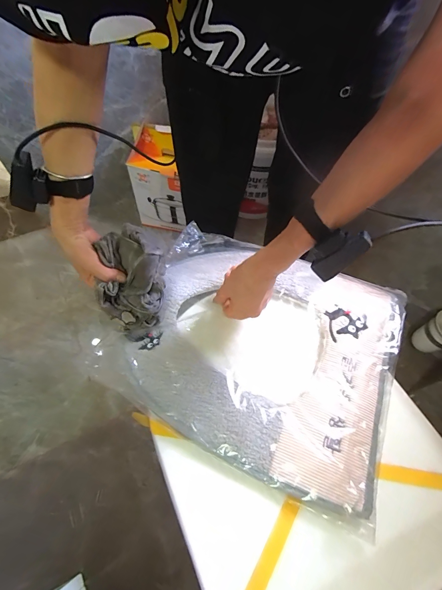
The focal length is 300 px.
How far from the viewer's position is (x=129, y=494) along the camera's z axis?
31.07 inches

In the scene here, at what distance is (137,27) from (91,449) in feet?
2.966

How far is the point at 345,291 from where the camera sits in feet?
1.691

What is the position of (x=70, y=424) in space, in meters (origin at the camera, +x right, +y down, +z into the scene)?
(-0.425, 0.366, 0.853)

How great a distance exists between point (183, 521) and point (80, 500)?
571 millimetres

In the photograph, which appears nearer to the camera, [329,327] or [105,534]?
[329,327]

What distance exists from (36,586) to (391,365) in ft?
2.981

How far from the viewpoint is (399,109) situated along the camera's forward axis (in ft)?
0.937

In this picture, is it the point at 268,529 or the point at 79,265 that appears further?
the point at 79,265

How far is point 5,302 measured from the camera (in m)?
1.081

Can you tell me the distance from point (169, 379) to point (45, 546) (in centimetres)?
68.7

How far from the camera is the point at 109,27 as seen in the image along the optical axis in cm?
20.6

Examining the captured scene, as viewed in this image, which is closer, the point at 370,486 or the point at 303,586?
the point at 303,586

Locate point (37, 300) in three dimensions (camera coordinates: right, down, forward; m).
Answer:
(-0.657, 0.018, 1.081)

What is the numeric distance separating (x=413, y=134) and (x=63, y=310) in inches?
42.06

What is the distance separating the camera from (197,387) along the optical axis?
1.341 feet

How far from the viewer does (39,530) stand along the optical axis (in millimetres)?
753

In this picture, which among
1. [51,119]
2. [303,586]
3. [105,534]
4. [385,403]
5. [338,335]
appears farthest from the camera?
[105,534]

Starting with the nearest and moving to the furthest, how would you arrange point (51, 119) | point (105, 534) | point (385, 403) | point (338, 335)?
point (51, 119)
point (385, 403)
point (338, 335)
point (105, 534)

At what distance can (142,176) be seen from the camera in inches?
40.17

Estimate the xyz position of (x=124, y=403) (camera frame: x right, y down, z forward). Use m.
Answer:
(-0.281, 0.314, 0.878)

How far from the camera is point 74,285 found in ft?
3.563

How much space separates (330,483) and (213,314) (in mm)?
274
